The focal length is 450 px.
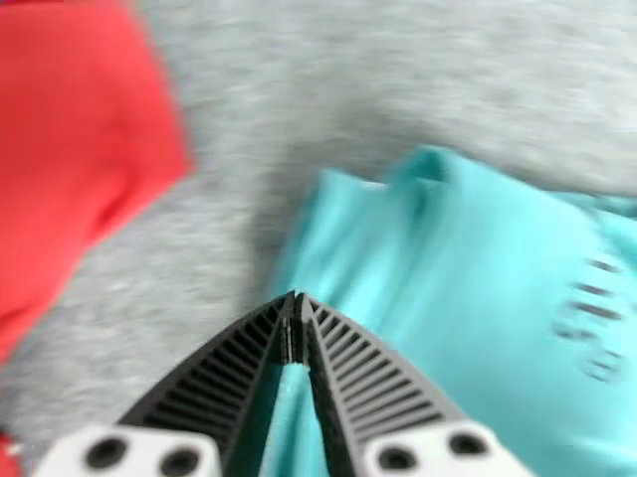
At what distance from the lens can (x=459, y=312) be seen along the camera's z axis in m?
0.180

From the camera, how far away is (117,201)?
7.17 inches

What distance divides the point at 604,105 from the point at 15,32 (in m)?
0.231

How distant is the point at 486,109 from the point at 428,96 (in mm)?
25

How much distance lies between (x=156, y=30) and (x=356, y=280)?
0.124 metres

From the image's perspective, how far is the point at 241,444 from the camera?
83 mm

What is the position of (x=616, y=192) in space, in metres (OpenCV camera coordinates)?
(0.130, -0.018, 0.193)

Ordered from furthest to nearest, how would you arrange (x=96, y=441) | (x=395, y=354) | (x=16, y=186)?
1. (x=16, y=186)
2. (x=395, y=354)
3. (x=96, y=441)

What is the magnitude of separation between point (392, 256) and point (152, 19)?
13.1cm

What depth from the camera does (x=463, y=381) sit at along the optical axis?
0.586ft

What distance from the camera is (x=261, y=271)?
0.189 m

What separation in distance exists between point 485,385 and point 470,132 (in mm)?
101

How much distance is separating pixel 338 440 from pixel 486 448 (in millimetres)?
25

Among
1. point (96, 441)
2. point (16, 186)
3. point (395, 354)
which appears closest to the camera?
point (96, 441)

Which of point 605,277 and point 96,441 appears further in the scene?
point 605,277

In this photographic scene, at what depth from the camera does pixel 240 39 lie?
0.572ft

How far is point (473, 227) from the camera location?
17.8cm

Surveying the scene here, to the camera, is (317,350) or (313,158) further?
(313,158)

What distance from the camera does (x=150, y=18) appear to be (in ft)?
0.573

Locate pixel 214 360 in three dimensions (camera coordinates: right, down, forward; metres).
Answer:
(-0.021, 0.028, 0.100)

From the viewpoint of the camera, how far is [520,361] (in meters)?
0.182

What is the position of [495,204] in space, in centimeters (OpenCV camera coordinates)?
(7.2, -1.1, 17.8)

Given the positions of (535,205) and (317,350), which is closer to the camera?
(317,350)
